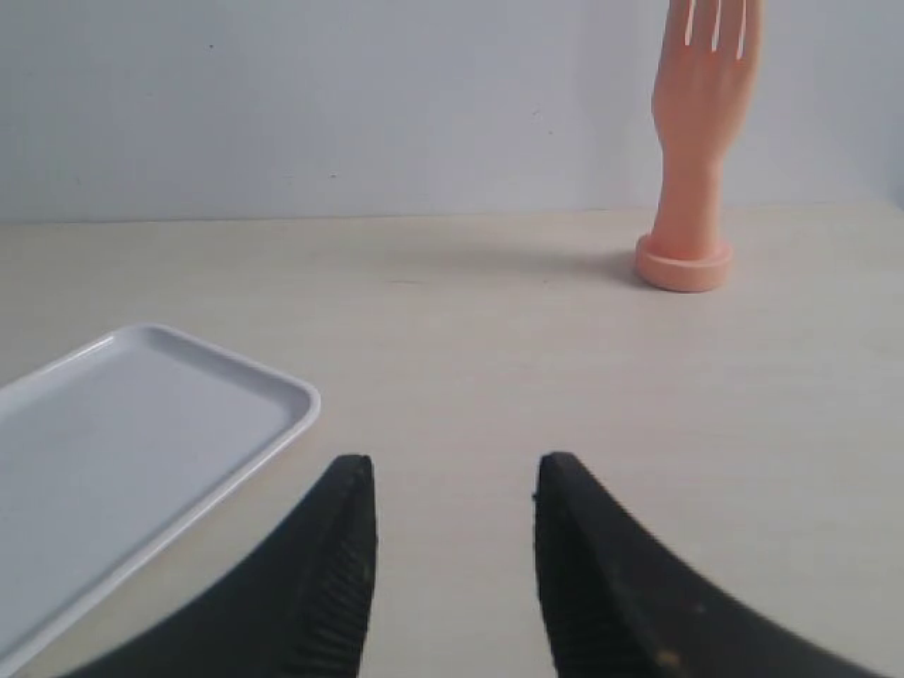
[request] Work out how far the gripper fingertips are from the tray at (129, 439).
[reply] ~35.2 cm
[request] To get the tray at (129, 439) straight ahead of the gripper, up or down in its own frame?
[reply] down
